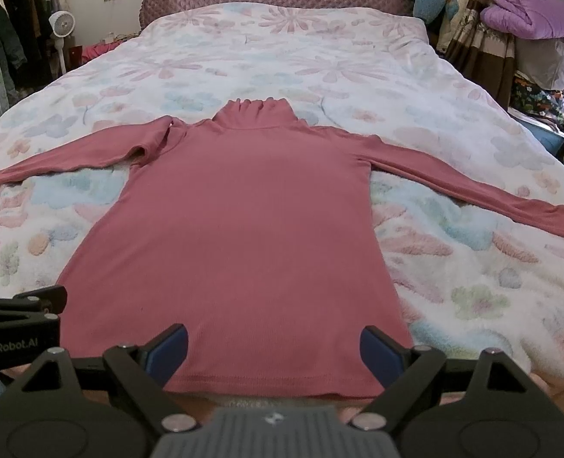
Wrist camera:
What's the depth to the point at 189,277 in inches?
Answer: 12.1 inches
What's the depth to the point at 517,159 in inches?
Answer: 23.9 inches
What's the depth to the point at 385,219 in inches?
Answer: 16.2 inches
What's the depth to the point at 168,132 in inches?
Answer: 22.2 inches
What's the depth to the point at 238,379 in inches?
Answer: 9.3 inches
